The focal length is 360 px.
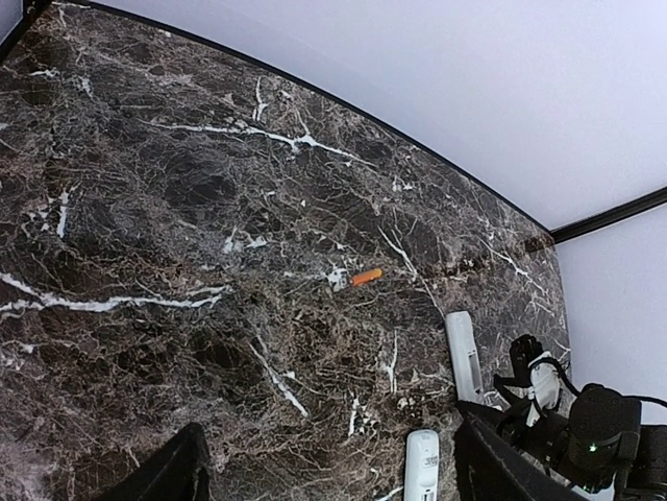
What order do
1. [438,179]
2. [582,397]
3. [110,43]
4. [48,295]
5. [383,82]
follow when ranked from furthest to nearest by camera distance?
[438,179] → [383,82] → [110,43] → [582,397] → [48,295]

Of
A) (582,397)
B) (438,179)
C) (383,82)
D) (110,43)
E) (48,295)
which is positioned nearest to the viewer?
(48,295)

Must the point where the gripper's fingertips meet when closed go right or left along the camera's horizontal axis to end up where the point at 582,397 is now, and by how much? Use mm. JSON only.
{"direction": "right", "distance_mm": 229}

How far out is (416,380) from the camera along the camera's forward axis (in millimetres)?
388

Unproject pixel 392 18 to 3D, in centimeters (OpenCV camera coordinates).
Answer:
(8.0, -27.6, 35.6)

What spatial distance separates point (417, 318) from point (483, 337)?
0.492 ft

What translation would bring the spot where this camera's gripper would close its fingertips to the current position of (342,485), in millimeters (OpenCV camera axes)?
(15, 173, 204)

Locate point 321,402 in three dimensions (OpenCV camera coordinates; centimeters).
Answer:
(-0.3, 14.0, 31.4)

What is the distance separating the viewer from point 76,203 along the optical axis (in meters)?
0.24

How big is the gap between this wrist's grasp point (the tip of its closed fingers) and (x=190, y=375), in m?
0.20

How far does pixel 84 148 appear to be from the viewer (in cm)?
25.4

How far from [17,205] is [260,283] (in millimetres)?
225

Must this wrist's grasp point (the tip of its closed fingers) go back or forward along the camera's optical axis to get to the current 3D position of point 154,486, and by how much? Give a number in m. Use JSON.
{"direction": "back", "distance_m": 0.034}

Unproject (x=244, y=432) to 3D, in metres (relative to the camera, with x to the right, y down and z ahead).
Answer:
(-0.066, 0.149, 0.266)

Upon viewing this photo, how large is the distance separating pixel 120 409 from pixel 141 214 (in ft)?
0.52

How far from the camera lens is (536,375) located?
12.42 inches

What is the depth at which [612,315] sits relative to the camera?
2.250 feet

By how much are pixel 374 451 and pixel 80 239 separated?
0.34m

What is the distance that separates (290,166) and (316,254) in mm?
99

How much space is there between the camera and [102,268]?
24.1cm

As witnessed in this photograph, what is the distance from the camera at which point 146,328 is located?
0.25 m

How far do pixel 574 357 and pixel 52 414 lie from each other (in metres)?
1.02

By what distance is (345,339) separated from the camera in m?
0.35

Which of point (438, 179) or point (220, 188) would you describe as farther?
point (438, 179)

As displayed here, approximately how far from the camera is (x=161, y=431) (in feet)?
0.75

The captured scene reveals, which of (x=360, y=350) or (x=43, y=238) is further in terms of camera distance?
(x=360, y=350)
